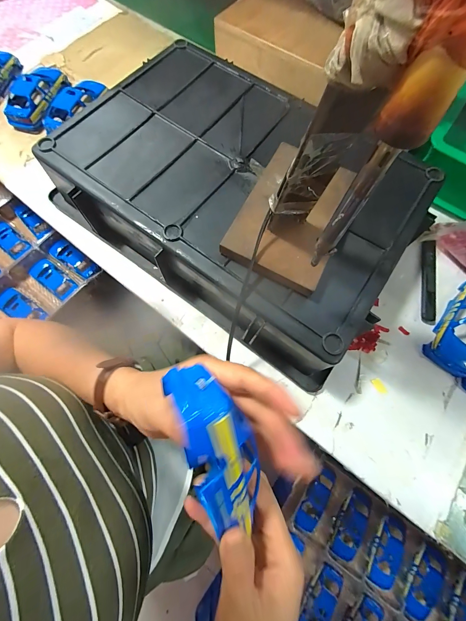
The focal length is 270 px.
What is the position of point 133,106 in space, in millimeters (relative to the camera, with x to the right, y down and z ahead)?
(-127, -264, 316)

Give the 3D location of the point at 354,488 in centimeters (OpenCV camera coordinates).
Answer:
(27.3, 38.8, 64.6)

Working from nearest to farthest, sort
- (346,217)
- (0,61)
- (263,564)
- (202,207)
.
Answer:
(346,217) < (263,564) < (202,207) < (0,61)

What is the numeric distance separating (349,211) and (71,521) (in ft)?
0.916

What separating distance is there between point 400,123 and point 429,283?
0.329 m

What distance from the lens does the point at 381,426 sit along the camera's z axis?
0.321m

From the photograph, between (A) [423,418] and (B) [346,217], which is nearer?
(B) [346,217]

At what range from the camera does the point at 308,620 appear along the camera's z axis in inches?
23.46

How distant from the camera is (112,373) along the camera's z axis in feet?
0.799

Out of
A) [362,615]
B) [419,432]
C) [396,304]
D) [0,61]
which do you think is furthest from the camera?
[362,615]

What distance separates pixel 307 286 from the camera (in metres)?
0.249

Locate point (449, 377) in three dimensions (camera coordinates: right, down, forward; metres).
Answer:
(0.262, 0.076, 0.337)

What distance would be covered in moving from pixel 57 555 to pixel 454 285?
0.491 meters

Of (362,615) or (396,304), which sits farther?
(362,615)

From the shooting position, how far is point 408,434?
32.0 centimetres

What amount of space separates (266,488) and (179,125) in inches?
15.24

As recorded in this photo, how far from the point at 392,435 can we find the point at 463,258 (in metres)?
0.248

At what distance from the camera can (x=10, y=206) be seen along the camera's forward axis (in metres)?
0.612

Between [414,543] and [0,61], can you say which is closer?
[0,61]

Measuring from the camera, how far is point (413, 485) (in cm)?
30.9

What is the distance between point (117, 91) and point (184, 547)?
618 mm

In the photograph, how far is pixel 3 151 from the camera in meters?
0.408

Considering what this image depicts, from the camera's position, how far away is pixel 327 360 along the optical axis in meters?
0.252
